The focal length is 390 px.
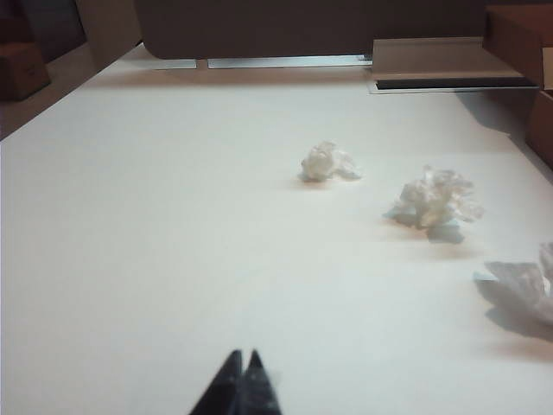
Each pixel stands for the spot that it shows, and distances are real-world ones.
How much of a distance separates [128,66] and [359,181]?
2.030 feet

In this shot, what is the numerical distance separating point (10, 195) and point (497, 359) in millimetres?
461

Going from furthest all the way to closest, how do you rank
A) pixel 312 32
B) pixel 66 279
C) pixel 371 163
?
pixel 312 32
pixel 371 163
pixel 66 279

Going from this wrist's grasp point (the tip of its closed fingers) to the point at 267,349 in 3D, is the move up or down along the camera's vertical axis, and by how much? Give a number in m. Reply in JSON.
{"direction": "down", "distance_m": 0.051}

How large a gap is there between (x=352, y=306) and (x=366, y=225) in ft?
0.309

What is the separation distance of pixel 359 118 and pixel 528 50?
0.673 ft

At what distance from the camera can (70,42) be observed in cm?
330.6

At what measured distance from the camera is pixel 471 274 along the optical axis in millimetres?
292

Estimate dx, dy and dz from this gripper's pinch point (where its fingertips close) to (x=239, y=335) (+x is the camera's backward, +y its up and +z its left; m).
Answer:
(-0.162, -0.045, 0.020)

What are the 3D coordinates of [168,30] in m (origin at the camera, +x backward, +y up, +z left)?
(-0.721, 0.325, 0.212)

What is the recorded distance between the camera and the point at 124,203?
1.279 ft

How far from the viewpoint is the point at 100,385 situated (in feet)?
0.765

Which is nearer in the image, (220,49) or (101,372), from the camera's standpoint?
(101,372)

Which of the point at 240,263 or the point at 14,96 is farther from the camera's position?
the point at 14,96

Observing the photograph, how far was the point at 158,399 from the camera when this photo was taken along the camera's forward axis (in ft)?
0.736

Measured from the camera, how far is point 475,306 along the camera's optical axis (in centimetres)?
26.8

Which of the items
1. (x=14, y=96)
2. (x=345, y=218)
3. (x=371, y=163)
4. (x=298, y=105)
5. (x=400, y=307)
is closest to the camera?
(x=400, y=307)

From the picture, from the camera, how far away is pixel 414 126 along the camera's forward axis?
508 mm

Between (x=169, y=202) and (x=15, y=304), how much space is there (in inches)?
5.95

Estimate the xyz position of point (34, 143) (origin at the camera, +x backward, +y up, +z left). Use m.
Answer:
(-0.516, 0.086, 0.327)

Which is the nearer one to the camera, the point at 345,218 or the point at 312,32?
the point at 345,218

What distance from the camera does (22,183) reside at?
431 millimetres

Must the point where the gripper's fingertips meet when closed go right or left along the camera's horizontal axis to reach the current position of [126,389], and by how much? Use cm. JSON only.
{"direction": "left", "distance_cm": 8.3}

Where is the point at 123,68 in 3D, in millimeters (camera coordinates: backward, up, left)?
(-785, 278, 318)

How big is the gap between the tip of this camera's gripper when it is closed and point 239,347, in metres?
0.164

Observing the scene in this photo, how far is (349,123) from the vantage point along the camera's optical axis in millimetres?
526

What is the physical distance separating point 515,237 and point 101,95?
63.6cm
